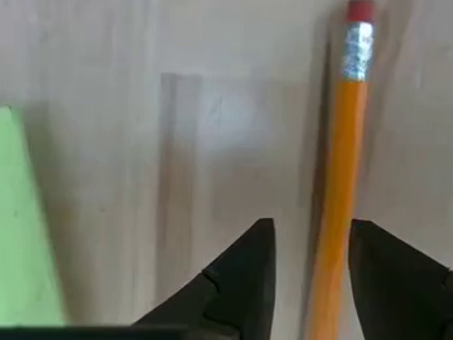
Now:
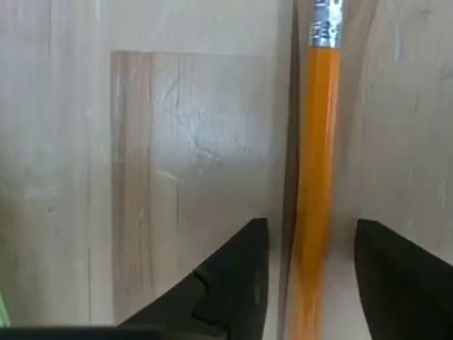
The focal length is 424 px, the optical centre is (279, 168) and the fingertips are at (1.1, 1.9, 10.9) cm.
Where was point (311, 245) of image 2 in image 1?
[331, 245]
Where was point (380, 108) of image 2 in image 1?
[401, 129]
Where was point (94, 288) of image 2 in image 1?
[138, 281]
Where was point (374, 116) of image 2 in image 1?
[395, 135]
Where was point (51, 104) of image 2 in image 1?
[107, 117]
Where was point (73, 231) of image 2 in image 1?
[122, 230]
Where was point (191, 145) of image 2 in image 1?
[230, 158]
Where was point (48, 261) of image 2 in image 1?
[100, 256]
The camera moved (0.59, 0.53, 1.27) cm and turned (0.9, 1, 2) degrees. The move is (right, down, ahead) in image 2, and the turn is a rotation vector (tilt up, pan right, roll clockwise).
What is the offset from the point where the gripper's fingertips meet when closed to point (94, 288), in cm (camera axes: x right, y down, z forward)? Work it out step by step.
Match in image 1: (138, 281)
Lens distortion: small
Without the rotation = (138, 281) rotated by (-0.9, -1, -2) degrees = (133, 294)
Disparity in x = 133 - 94 = 39 px
Pixels from centre = 133 - 279 = -146 px
Depth = (focal length * move right - pixels from centre * move ahead) / disparity = (424 * 0.59 - (-146) * 1.27) / 39 = (250.16 - (-185.42)) / 39 = 435.58 / 39 = 11.2 cm
Right of the camera = (x - centre x) * depth / focal length = (94 - 279) * 11.2 / 424 = -4.9 cm
Down from the camera = (y - centre y) * depth / focal length = (288 - 168) * 11.2 / 424 = 3.2 cm
From the fingertips = (right, down, depth) - fingertips = (-4.9, 3.2, 11.2) - (1.1, 1.9, 10.9) = (-6.0, 1.3, 0.3) cm
Between the fingers? no
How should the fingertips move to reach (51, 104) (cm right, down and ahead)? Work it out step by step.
Match in image 1: (107, 117)
Lens distortion: small
Without the rotation = (107, 117) rotated by (-0.9, -1, -2) degrees = (97, 130)
Disparity in x = 97 - 51 = 46 px
Pixels from centre = 97 - 279 = -182 px
Depth = (focal length * move right - pixels from centre * move ahead) / disparity = (424 * 0.59 - (-182) * 1.27) / 46 = (250.16 - (-231.14)) / 46 = 481.3 / 46 = 10.5 cm
Right of the camera = (x - centre x) * depth / focal length = (51 - 279) * 10.5 / 424 = -5.6 cm
Down from the camera = (y - centre y) * depth / focal length = (104 - 168) * 10.5 / 424 = -1.6 cm
From the fingertips = (right, down, depth) - fingertips = (-5.6, -1.6, 10.5) - (1.1, 1.9, 10.9) = (-6.7, -3.5, -0.4) cm
Between the fingers? no
